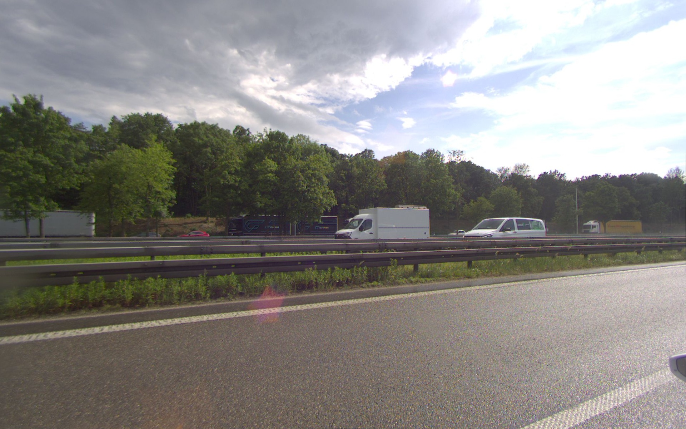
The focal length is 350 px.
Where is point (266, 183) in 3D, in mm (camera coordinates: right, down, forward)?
(-8163, -3313, 36159)

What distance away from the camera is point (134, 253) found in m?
6.06

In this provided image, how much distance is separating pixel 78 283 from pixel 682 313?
990cm

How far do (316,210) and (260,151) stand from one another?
8780 millimetres

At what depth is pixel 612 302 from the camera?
20.2 feet

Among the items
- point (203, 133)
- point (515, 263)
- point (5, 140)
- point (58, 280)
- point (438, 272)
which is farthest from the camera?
point (203, 133)

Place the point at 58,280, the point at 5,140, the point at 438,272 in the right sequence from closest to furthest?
the point at 58,280 → the point at 438,272 → the point at 5,140

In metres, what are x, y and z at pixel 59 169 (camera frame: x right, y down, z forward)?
(-23.39, -3.70, 28.77)

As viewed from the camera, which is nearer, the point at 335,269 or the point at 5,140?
the point at 335,269

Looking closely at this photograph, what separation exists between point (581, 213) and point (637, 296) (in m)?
74.6

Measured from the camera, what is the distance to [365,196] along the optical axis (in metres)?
45.8

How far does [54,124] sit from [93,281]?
3279 cm

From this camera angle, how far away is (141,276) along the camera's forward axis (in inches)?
230

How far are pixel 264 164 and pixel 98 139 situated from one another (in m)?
50.6

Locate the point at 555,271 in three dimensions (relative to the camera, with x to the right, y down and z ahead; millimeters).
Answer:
(6248, 1552, 10469)

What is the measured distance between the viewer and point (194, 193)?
7263cm

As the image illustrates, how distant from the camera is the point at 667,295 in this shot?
24.0 feet

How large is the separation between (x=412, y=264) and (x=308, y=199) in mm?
28445

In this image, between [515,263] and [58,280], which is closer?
[58,280]

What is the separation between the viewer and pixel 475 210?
49.8 m

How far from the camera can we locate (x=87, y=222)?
35.7 m

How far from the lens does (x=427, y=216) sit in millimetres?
25673

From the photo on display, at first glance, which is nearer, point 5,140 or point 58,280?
point 58,280
